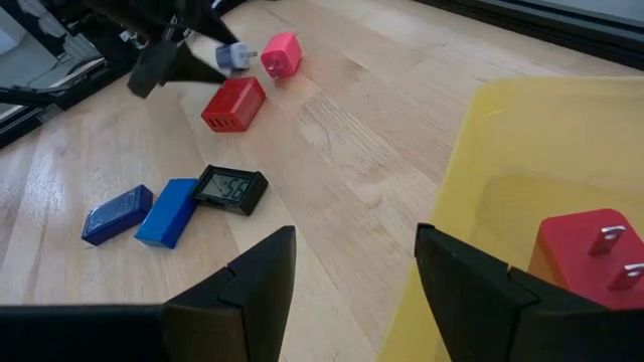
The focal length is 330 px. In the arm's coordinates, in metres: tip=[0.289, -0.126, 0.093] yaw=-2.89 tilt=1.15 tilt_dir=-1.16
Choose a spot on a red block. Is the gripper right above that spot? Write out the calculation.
Red block: at (233, 106)
Spot straight below the gripper: (396, 319)
Offset right in the image ~ -0.123 m
Offset up in the image ~ 0.213 m
Image right, in the arm's axes = (cos(yaw), sin(yaw)) = (cos(-2.89), sin(-2.89)) = (-0.969, -0.249)
Image up, in the arm's axes = (-sin(yaw), cos(yaw)) = (0.249, -0.969)
Move = offset right * image right + offset up * image up = -0.123 * (-0.969, -0.249) + 0.213 * (0.249, -0.969) = (0.172, -0.176) m
Target = tip + move = (0.289, -0.126) + (0.172, -0.176) = (0.461, -0.302) m
Length of the move = sqrt(0.172**2 + (-0.176)**2) = 0.246 m
Lined up (within 0.02 m)? 0.246 >= 0.02, so no
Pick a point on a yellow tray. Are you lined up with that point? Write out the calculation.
Yellow tray: at (546, 162)
Spot straight below the gripper: (396, 319)
Offset right in the image ~ 0.100 m
Offset up in the image ~ 0.077 m
Image right, in the arm's axes = (cos(yaw), sin(yaw)) = (cos(-2.89), sin(-2.89)) = (-0.969, -0.249)
Image up, in the arm's axes = (-sin(yaw), cos(yaw)) = (0.249, -0.969)
Move = offset right * image right + offset up * image up = 0.100 * (-0.969, -0.249) + 0.077 * (0.249, -0.969) = (-0.078, -0.100) m
Target = tip + move = (0.289, -0.126) + (-0.078, -0.100) = (0.211, -0.226) m
Length of the move = sqrt((-0.078)**2 + (-0.100)**2) = 0.127 m
Lined up (within 0.02 m)? 0.127 >= 0.02, so no
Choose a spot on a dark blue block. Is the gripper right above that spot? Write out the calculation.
Dark blue block: at (122, 212)
Spot straight below the gripper: (396, 319)
Offset right in the image ~ -0.229 m
Offset up in the image ~ 0.121 m
Image right, in the arm's axes = (cos(yaw), sin(yaw)) = (cos(-2.89), sin(-2.89)) = (-0.969, -0.249)
Image up, in the arm's axes = (-sin(yaw), cos(yaw)) = (0.249, -0.969)
Move = offset right * image right + offset up * image up = -0.229 * (-0.969, -0.249) + 0.121 * (0.249, -0.969) = (0.252, -0.060) m
Target = tip + move = (0.289, -0.126) + (0.252, -0.060) = (0.541, -0.186) m
Length of the move = sqrt(0.252**2 + (-0.060)**2) = 0.259 m
Lined up (within 0.02 m)? 0.259 >= 0.02, so no
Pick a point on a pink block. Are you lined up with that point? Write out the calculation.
Pink block: at (283, 50)
Spot straight below the gripper: (396, 319)
Offset right in the image ~ -0.071 m
Offset up in the image ~ 0.281 m
Image right, in the arm's axes = (cos(yaw), sin(yaw)) = (cos(-2.89), sin(-2.89)) = (-0.969, -0.249)
Image up, in the arm's axes = (-sin(yaw), cos(yaw)) = (0.249, -0.969)
Move = offset right * image right + offset up * image up = -0.071 * (-0.969, -0.249) + 0.281 * (0.249, -0.969) = (0.139, -0.255) m
Target = tip + move = (0.289, -0.126) + (0.139, -0.255) = (0.428, -0.381) m
Length of the move = sqrt(0.139**2 + (-0.255)**2) = 0.290 m
Lined up (within 0.02 m)? 0.290 >= 0.02, so no
